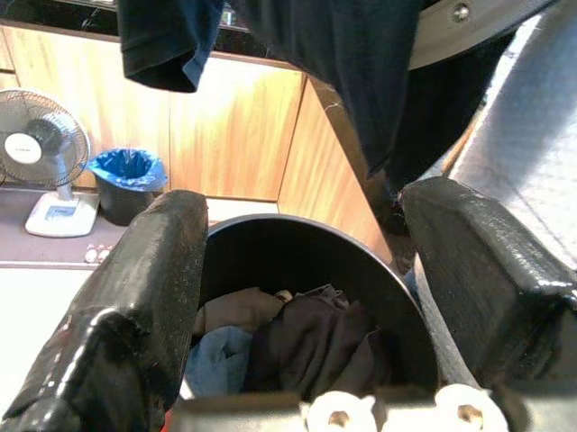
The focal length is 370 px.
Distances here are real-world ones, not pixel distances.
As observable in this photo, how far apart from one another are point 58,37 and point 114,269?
55.28 inches

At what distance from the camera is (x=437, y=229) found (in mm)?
82

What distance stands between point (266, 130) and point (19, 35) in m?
0.83

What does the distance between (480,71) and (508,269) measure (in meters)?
0.27

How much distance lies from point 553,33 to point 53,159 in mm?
1392

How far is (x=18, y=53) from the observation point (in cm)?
117.8

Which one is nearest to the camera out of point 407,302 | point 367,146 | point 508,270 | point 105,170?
point 508,270

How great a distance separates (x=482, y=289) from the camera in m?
0.07

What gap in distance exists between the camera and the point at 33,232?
4.314 feet

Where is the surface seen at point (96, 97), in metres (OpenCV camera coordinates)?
(-0.665, -0.380, 1.280)

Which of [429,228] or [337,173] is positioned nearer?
[429,228]

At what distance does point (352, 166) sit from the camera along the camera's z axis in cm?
88.8

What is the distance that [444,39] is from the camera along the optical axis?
0.24 m

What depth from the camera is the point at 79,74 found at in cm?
122.7

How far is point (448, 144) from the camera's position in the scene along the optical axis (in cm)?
30.1

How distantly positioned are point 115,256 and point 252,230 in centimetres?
37.6

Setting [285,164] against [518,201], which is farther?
[285,164]

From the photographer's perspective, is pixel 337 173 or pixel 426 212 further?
pixel 337 173

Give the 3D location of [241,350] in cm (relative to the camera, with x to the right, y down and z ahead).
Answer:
(-5.6, 18.1, 45.5)

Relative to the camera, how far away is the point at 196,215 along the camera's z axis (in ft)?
0.27

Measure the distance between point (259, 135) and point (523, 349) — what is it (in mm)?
1392

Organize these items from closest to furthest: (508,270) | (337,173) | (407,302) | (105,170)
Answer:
(508,270), (407,302), (337,173), (105,170)

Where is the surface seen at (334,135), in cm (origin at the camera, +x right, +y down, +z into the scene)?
(13.3, -19.3, 99.1)
